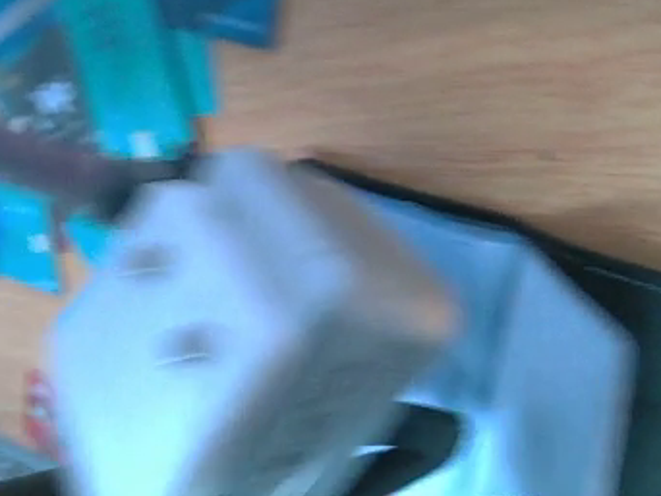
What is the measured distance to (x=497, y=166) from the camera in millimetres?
209

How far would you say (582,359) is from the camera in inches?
7.30

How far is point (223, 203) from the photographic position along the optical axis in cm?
10.5

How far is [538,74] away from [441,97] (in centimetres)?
2.8

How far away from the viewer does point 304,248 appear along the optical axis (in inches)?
3.71

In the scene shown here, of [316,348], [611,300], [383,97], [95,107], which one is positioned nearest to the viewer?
[316,348]

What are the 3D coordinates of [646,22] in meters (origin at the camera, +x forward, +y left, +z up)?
(0.177, -0.071, 0.051)

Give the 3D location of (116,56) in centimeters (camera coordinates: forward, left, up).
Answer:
(29.1, 8.1, 7.3)

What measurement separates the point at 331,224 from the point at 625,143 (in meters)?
0.113

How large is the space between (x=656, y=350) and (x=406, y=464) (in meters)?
0.070

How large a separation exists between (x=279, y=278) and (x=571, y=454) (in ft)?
0.397

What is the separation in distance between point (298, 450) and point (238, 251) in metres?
0.030

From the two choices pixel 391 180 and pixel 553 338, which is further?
pixel 391 180

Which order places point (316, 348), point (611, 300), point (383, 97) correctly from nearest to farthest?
point (316, 348), point (611, 300), point (383, 97)

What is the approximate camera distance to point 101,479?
0.108 meters

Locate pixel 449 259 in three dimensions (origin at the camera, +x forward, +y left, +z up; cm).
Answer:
(21.1, -3.3, -0.3)

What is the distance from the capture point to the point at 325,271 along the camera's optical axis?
0.093 meters

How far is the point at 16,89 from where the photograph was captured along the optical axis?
1.123 feet

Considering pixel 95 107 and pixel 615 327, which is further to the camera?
pixel 95 107

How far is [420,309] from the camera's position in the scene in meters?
0.101

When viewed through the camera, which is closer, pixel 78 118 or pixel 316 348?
pixel 316 348

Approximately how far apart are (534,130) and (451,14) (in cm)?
3.8

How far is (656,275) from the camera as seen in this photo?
18.1 cm
